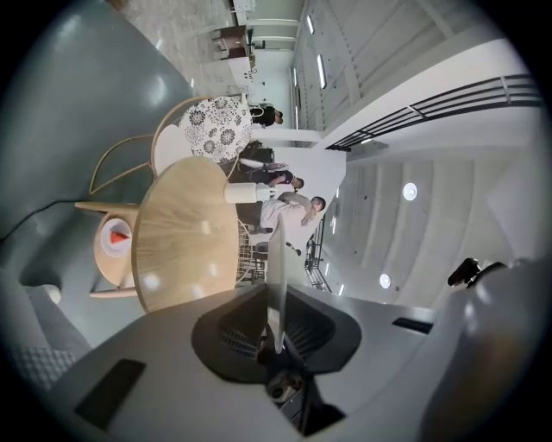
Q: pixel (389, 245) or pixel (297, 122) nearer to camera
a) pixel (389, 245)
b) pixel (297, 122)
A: a) pixel (389, 245)
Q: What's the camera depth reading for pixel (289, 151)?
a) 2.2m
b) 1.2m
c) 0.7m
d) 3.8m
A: d) 3.8m
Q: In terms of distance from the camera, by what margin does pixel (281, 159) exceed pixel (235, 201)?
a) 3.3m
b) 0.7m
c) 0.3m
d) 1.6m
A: a) 3.3m
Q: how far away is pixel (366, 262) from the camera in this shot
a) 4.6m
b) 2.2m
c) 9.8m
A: a) 4.6m
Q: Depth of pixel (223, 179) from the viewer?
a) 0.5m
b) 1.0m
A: a) 0.5m
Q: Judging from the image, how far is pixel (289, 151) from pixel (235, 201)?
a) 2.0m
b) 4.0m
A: b) 4.0m
